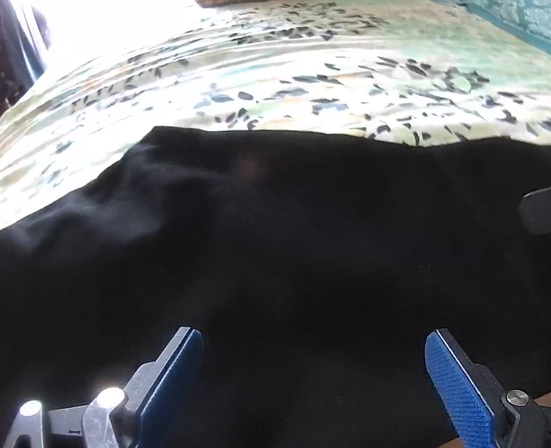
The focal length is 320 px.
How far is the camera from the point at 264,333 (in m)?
0.143

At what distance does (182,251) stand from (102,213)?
7.2cm

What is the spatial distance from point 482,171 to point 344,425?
0.206 meters

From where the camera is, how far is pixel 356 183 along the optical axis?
0.669 ft

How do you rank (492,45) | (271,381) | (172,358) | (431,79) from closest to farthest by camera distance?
1. (172,358)
2. (271,381)
3. (431,79)
4. (492,45)

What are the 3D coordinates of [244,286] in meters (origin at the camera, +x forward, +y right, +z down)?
(0.161, -0.016, 0.032)

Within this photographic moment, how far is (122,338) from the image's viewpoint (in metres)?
0.147

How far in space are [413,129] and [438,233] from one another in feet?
0.407

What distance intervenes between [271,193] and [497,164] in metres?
0.184

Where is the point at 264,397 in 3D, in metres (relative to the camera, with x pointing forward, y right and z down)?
(0.122, -0.006, 0.074)

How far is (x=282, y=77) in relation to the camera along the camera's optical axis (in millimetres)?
374

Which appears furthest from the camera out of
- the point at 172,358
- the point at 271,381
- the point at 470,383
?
the point at 271,381

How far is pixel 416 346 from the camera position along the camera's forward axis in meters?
0.130

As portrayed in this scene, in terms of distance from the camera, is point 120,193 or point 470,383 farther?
point 120,193

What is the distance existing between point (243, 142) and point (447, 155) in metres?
0.155

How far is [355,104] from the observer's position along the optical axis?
301mm

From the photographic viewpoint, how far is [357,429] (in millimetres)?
109

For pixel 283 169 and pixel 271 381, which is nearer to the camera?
pixel 271 381

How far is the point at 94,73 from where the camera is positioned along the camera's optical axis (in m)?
0.586

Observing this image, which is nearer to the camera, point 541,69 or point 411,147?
point 411,147

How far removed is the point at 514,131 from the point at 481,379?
0.293 metres

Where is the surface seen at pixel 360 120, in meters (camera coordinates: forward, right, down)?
(0.273, 0.075, -0.095)

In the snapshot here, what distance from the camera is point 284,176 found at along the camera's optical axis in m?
0.203
